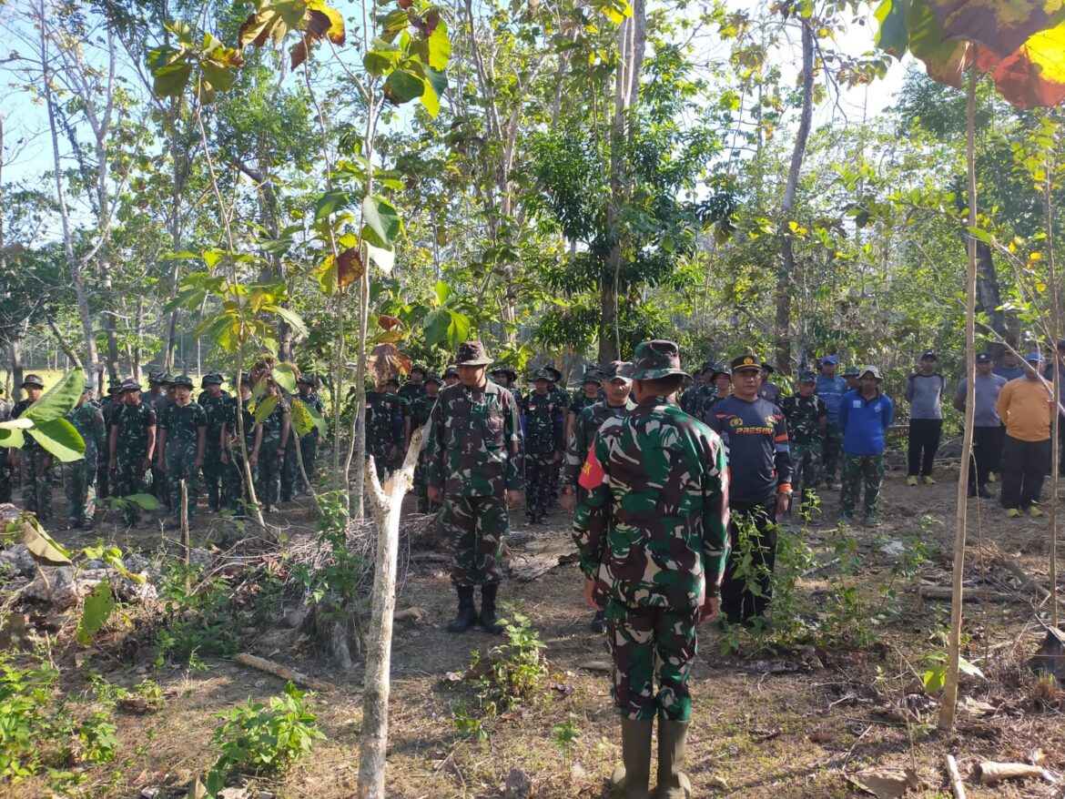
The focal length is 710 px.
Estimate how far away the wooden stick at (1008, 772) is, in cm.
299.2
